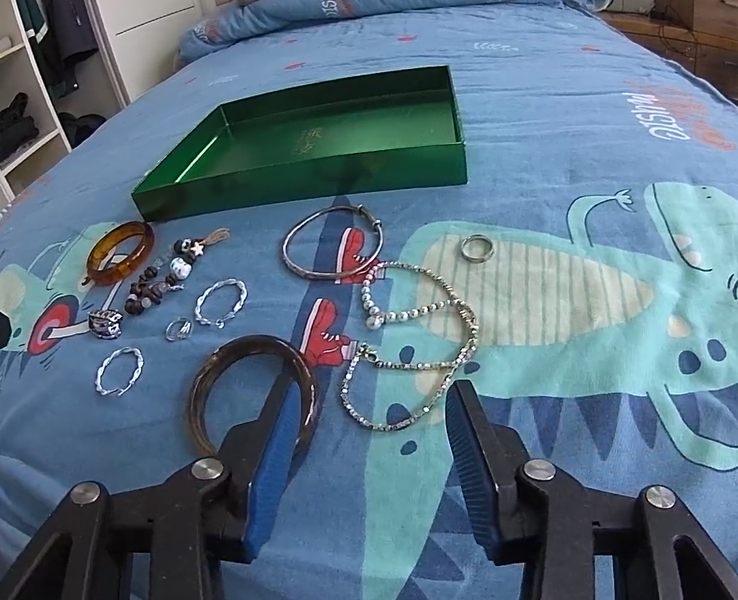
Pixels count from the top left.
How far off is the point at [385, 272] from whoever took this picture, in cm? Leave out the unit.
25.8
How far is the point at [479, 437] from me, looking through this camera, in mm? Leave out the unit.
88
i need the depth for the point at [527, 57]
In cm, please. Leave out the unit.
56.6
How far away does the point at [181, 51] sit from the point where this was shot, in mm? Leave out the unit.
1324
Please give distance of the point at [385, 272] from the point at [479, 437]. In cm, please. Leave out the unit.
17.8
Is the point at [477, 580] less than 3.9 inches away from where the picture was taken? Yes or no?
no
